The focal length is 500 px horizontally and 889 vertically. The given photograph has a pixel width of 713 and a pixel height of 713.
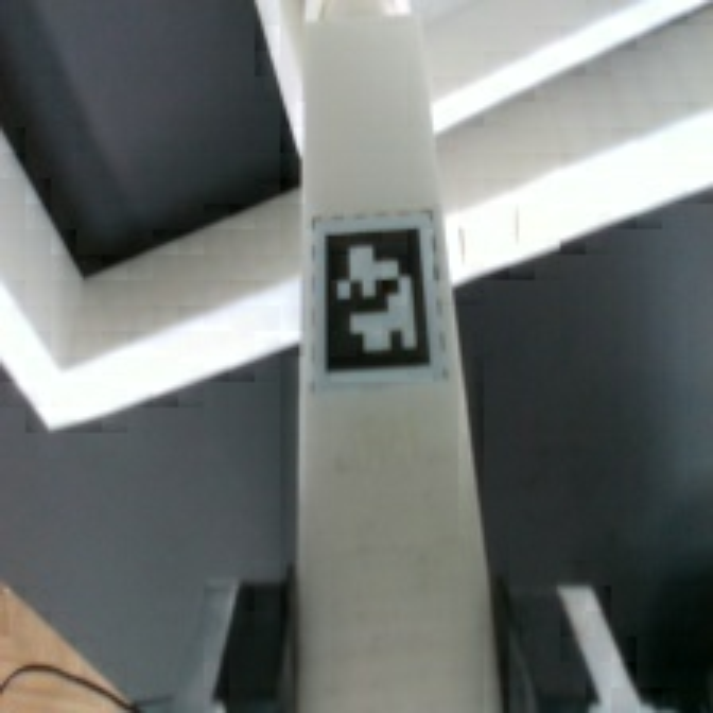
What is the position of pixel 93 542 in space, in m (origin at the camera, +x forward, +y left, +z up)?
(0.334, 0.177, -0.071)

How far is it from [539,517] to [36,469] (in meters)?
0.315

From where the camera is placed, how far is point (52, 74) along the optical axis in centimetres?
18.5

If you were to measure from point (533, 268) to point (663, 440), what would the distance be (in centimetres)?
13.5

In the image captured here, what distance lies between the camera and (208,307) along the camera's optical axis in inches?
7.96

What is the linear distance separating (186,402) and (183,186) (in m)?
0.085

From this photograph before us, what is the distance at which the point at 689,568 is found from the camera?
38.5 centimetres

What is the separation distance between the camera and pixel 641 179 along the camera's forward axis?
18.0 centimetres

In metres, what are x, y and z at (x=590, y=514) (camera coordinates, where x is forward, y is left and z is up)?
(0.343, -0.155, -0.062)

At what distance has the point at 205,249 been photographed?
8.46 inches

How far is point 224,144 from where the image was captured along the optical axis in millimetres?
201

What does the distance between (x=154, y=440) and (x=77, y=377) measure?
0.077 m

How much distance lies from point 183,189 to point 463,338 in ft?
0.457

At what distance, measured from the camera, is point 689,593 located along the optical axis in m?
0.405

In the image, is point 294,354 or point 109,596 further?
point 109,596

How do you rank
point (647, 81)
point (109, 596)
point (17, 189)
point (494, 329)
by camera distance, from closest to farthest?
point (647, 81) < point (17, 189) < point (494, 329) < point (109, 596)

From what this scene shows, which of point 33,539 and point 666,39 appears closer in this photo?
point 666,39

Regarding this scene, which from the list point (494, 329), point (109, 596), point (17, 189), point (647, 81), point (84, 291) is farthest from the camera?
point (109, 596)

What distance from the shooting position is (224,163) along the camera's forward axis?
0.675 feet

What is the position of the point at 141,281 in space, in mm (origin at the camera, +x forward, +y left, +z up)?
(219, 95, 17)

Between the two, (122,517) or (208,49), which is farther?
(122,517)

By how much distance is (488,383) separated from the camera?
275mm

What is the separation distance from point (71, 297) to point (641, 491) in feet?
1.106
